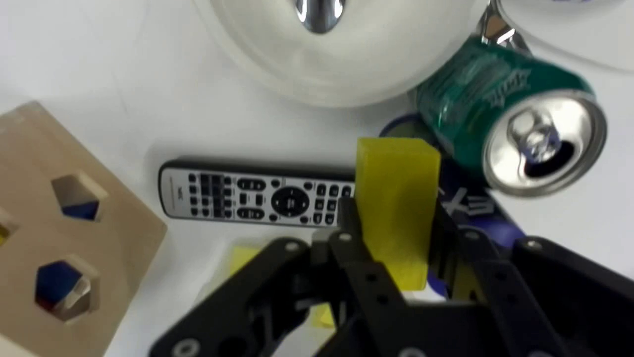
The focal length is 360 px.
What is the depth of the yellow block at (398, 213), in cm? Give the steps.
True span: about 3.0 cm
Endpoints: (358, 211), (433, 215)
Span in pixels = sqrt((433 - 358)^2 + (215 - 211)^2) = 75 px
Distance from the camera = focal length * true span / span in pixels = 360 * 3.0 / 75 = 14.4 cm
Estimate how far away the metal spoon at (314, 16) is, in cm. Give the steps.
True span: about 2.5 cm
Endpoints: (298, 16), (340, 16)
Span in pixels = 340 - 298 = 42 px
Distance from the camera = focal length * true span / span in pixels = 360 * 2.5 / 42 = 21.4 cm
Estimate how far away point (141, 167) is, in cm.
28.3
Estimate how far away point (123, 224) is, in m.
0.28
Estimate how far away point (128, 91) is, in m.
0.25
